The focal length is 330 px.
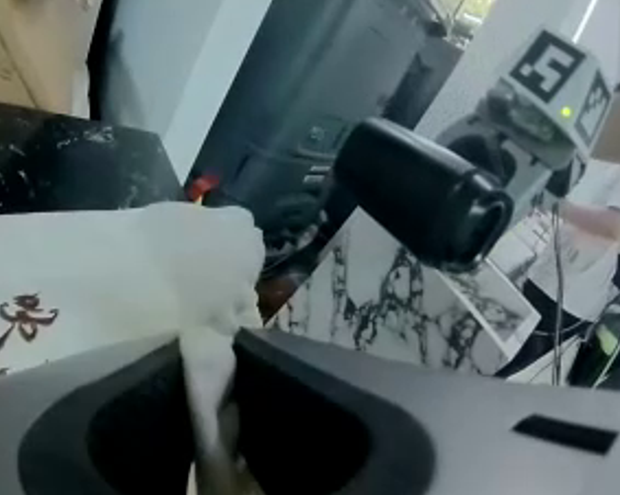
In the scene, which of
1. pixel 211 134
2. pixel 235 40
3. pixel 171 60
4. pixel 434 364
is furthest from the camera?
pixel 211 134

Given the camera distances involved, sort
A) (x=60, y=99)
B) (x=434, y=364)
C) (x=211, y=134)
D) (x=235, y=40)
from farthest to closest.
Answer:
1. (x=211, y=134)
2. (x=434, y=364)
3. (x=235, y=40)
4. (x=60, y=99)

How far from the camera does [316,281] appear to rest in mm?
944

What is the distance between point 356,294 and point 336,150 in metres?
0.44

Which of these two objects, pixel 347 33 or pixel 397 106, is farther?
pixel 397 106

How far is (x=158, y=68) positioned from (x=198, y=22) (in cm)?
20.3

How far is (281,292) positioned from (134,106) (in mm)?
799

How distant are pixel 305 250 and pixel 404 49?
0.79 metres

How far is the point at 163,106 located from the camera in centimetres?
63.4

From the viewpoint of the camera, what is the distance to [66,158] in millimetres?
251

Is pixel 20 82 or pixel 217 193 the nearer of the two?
pixel 20 82

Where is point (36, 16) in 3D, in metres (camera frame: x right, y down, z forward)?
(-0.292, -0.250, 0.222)

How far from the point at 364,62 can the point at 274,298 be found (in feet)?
2.67

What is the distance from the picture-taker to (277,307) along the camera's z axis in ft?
3.89

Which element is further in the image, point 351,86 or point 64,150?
point 351,86

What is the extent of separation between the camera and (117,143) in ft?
1.04

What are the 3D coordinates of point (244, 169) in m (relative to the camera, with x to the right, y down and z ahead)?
(-0.176, -0.212, 0.880)

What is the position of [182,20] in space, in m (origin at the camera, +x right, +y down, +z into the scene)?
(-0.258, -0.496, 0.575)

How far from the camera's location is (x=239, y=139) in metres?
0.84

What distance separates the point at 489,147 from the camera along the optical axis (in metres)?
0.29

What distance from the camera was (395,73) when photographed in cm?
94.7

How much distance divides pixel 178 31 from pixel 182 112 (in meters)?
0.21

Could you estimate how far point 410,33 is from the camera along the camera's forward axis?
0.85 m
